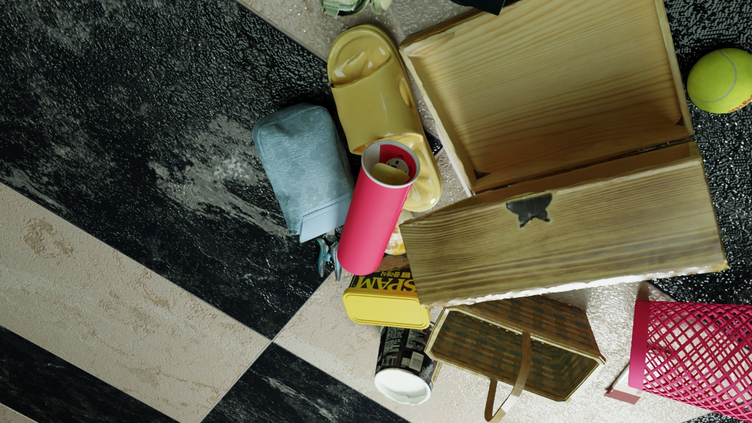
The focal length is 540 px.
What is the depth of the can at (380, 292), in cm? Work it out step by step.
Opposite edges: (345, 309), (428, 309)
Real span across the view ~ 13.5 cm
Span in the image = 428 - 345 = 83 px
Depth = focal length * real span / span in the image = 540 * 13.5 / 83 = 87.8 cm
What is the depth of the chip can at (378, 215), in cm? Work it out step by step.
Opposite edges: (399, 142), (345, 270)
Real span across the view ~ 18.4 cm
Span in the image = sqrt((399 - 345)**2 + (270 - 142)**2) = 139 px
Depth = focal length * real span / span in the image = 540 * 18.4 / 139 = 71.5 cm
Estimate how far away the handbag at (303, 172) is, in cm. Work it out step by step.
Opposite edges: (283, 108), (332, 230)
Real span across the view ~ 18.6 cm
Span in the image = sqrt((332 - 283)**2 + (230 - 108)**2) = 131 px
Depth = focal length * real span / span in the image = 540 * 18.6 / 131 = 76.7 cm
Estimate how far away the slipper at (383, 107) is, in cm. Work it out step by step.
Opposite edges: (353, 26), (413, 212)
Real span across the view ~ 24.9 cm
Span in the image = sqrt((413 - 353)**2 + (212 - 26)**2) = 195 px
Depth = focal length * real span / span in the image = 540 * 24.9 / 195 = 69.0 cm
